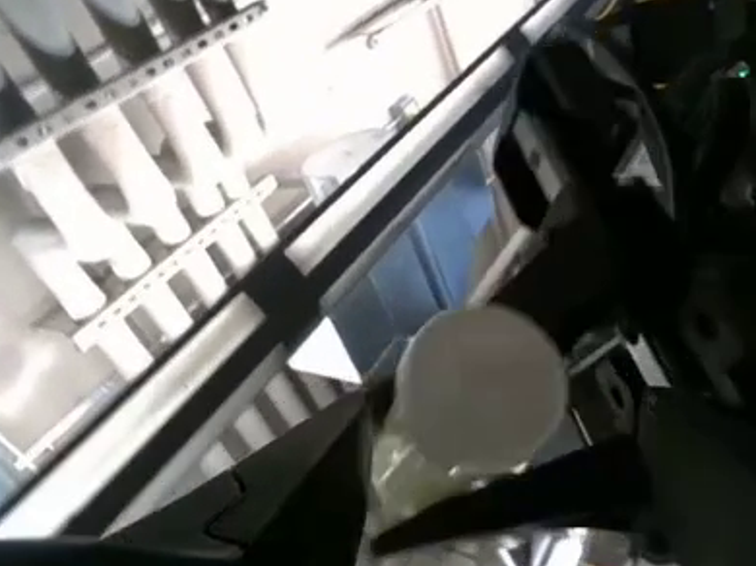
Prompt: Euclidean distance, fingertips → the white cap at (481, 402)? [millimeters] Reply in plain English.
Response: Measured from the fingertips, the white cap at (481, 402) is 14 millimeters away.

